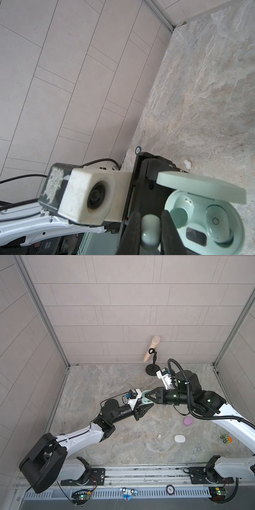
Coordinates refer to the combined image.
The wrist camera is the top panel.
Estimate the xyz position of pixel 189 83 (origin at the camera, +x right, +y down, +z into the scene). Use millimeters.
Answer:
(231, -149, 508)

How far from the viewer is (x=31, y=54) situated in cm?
56.4

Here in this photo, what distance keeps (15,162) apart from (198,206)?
0.70 metres

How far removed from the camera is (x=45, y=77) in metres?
0.59

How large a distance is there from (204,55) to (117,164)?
1.997 ft

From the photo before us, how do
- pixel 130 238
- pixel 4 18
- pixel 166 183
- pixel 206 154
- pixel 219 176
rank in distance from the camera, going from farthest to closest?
pixel 4 18 > pixel 206 154 > pixel 219 176 > pixel 166 183 > pixel 130 238

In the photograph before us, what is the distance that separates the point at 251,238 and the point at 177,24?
32.40 inches

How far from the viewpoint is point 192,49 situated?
21.58 inches

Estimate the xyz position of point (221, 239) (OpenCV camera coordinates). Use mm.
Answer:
(62, 69, 81)

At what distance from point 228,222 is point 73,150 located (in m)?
0.68

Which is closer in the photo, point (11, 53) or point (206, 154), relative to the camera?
point (206, 154)

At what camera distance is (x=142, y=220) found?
0.08 m

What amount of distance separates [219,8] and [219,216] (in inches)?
26.63

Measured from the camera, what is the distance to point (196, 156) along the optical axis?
401 mm

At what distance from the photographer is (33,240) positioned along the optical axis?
360 millimetres

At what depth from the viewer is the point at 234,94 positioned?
35.8 centimetres

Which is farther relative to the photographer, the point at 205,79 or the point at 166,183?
the point at 205,79

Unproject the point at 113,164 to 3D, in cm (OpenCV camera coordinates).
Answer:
(-7.2, 19.2, 78.8)

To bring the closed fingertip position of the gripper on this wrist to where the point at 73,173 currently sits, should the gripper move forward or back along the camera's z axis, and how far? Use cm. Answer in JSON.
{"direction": "forward", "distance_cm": 1.8}

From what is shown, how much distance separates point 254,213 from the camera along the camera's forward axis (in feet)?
0.82

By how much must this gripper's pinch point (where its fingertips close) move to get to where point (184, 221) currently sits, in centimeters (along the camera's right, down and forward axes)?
(3.3, 1.3, 1.4)

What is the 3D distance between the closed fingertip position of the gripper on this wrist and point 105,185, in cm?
4.0

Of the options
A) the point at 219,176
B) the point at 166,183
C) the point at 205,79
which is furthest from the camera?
the point at 205,79

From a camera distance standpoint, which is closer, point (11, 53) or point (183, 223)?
point (183, 223)

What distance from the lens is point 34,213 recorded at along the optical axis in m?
0.33

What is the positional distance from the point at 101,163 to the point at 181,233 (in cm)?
68.8

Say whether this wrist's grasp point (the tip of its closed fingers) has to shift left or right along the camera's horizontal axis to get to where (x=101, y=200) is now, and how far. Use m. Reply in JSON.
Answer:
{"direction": "left", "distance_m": 0.032}
